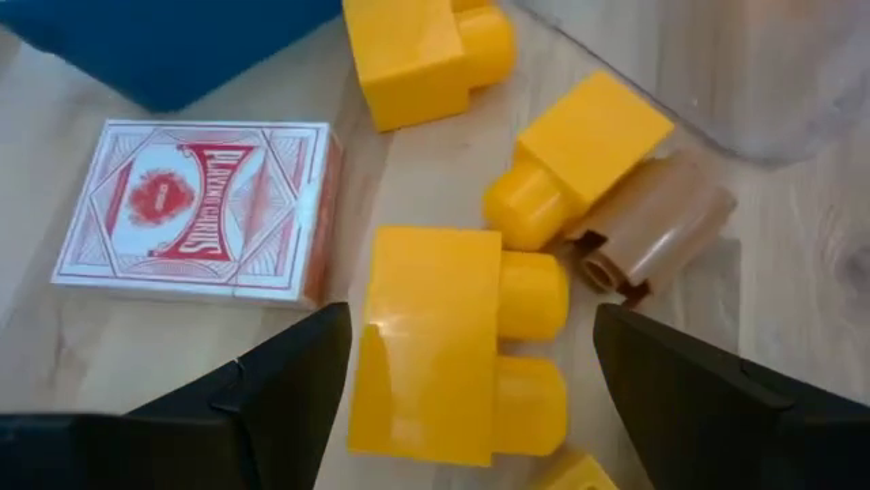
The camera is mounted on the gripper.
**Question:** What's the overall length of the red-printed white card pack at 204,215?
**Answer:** 93 mm

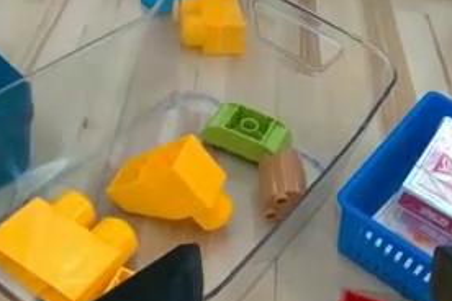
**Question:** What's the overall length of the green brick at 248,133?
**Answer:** 60 mm

